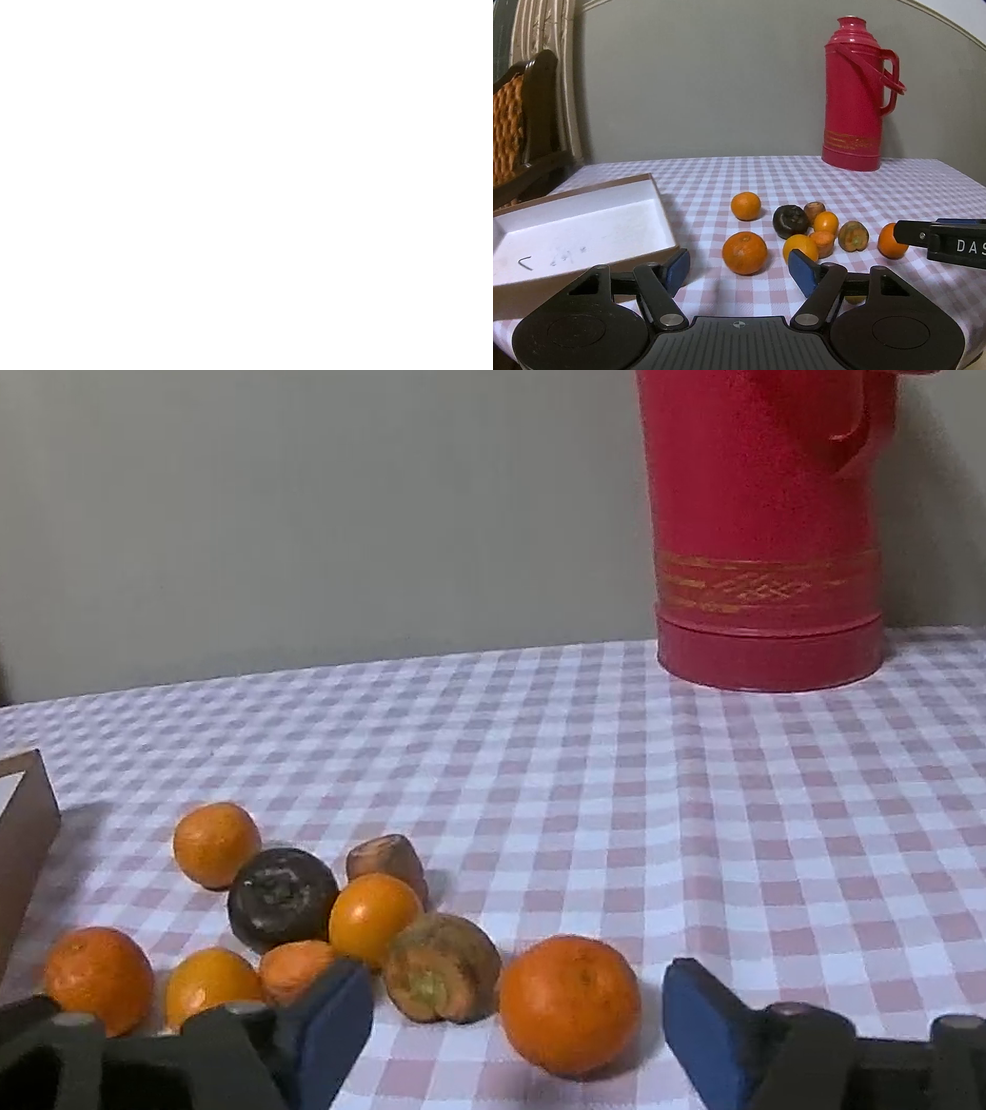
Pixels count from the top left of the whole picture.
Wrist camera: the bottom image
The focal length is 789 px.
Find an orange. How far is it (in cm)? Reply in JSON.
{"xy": [568, 1003], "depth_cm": 19.9}
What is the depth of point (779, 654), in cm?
43.4
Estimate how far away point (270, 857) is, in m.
0.28
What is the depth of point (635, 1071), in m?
0.21
